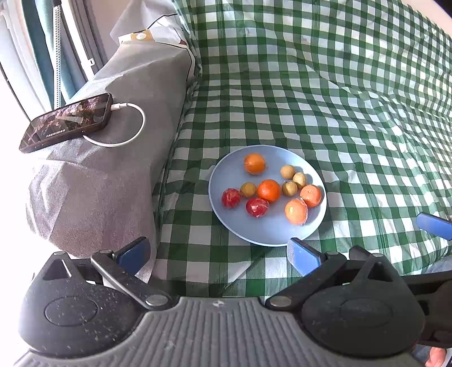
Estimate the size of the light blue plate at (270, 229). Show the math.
Actual span ≈ 19.5 cm
Edge pixels: (210, 176), (324, 214)
Span in the image = sqrt((324 - 210)^2 + (214 - 176)^2) = 120 px
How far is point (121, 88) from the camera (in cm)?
28.1
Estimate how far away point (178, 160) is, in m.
0.39
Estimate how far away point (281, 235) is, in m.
0.30
